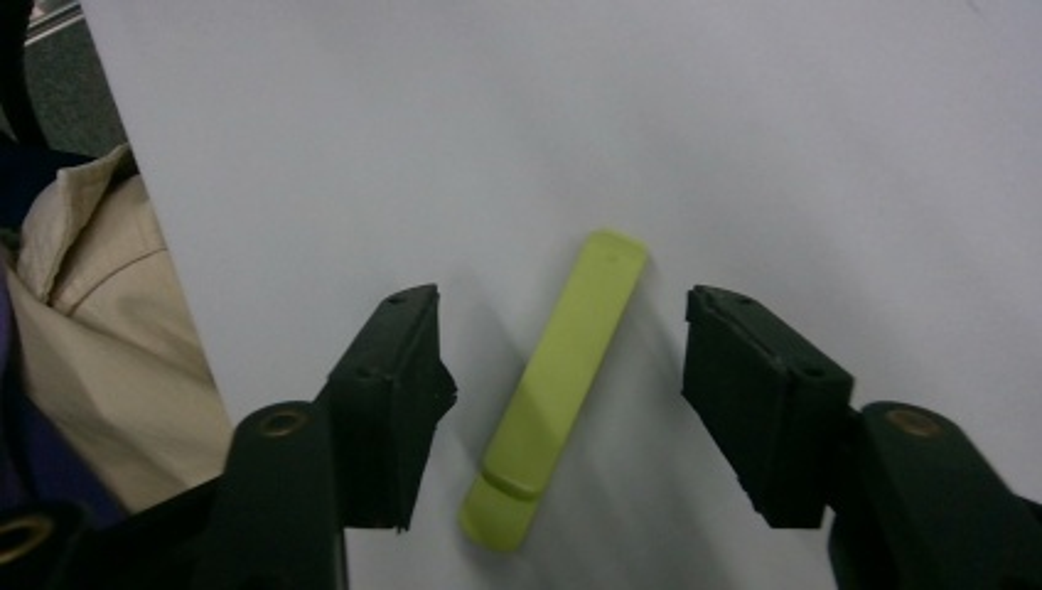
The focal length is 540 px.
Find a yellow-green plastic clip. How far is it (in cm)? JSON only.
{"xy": [556, 392], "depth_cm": 11.0}
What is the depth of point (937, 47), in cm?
12.4
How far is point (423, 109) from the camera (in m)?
0.134
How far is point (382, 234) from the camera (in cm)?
12.8
